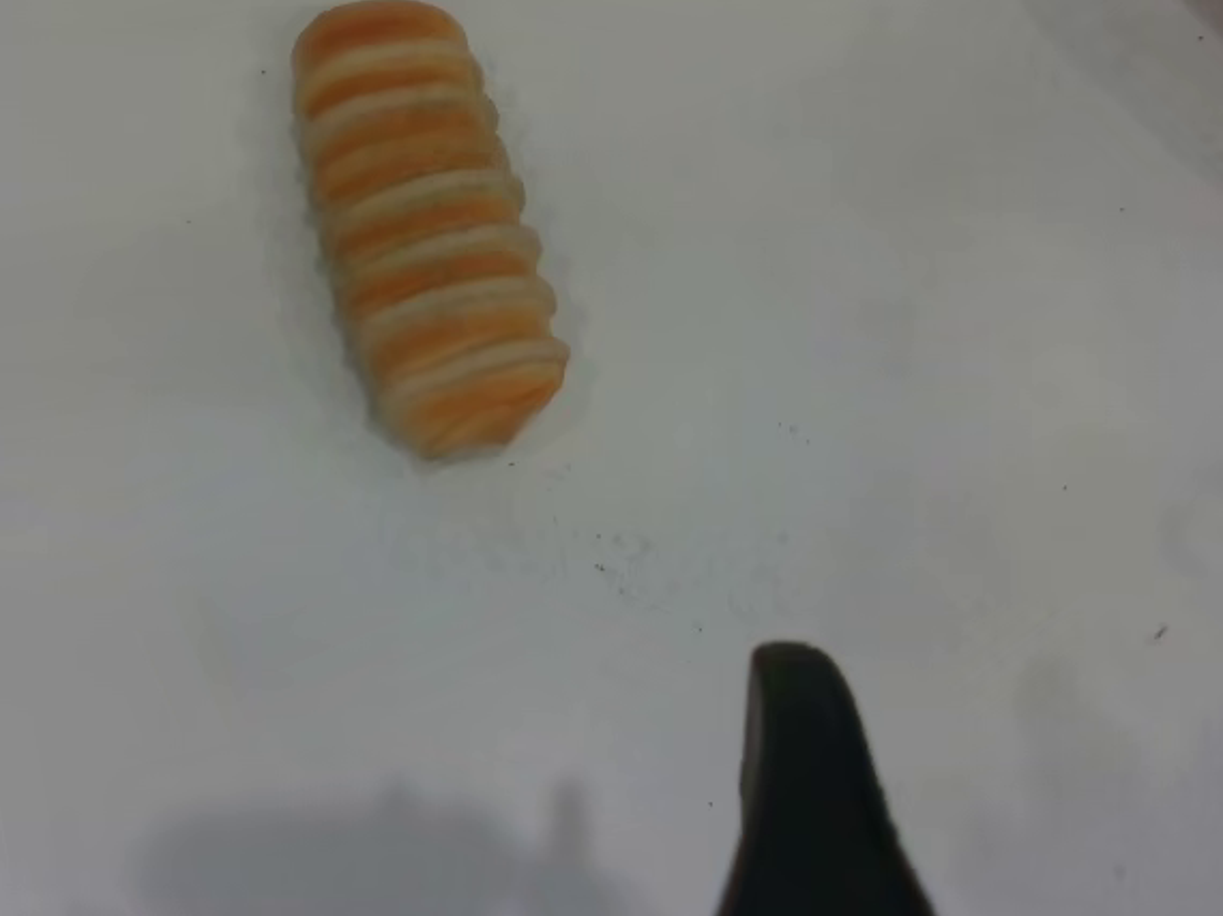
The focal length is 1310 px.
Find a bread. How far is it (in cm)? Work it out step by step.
Position in the image: (423, 228)
Edge pixels: (364, 3), (484, 450)
Span in the image = sqrt((484 - 364)**2 + (450 - 3)**2) = 463 px
True span ~ 12.4 cm
Distance from the camera = focal length * true span / span in the image = 1310 * 12.4 / 463 = 35.1 cm
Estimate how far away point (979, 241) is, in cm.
41.7
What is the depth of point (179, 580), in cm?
34.6
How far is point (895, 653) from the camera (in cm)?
36.6
